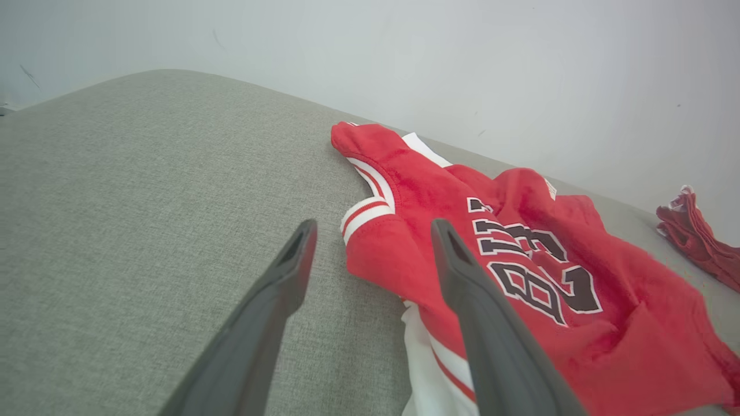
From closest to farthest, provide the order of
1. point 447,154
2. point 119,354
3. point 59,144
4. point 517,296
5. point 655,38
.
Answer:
point 119,354 < point 517,296 < point 59,144 < point 447,154 < point 655,38

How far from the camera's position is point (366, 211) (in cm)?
18.0

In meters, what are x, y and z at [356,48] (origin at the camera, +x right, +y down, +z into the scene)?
(-0.027, -0.343, 0.550)

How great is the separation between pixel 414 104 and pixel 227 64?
40.2 centimetres

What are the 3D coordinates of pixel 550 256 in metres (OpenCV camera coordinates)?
(0.157, 0.031, 0.243)

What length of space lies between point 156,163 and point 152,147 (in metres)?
0.026

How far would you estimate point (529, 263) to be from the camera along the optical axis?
0.200 meters

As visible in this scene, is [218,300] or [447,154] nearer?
[218,300]

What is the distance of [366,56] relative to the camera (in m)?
0.557

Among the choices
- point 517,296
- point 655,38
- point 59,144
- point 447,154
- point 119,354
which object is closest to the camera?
point 119,354

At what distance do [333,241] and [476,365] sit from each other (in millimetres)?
157

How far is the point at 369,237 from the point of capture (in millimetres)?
165

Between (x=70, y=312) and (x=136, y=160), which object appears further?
(x=136, y=160)

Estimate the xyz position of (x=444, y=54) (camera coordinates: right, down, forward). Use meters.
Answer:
(0.147, -0.330, 0.547)

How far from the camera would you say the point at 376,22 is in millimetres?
524

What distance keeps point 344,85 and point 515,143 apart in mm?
404

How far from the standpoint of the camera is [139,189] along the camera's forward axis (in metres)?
0.202

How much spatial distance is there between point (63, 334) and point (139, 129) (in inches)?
7.83

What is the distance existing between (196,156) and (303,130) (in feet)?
0.414

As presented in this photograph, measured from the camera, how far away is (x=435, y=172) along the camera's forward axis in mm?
247

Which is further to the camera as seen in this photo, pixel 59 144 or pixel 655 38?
pixel 655 38

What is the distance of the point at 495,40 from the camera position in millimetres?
526

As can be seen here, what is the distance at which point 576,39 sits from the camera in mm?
513
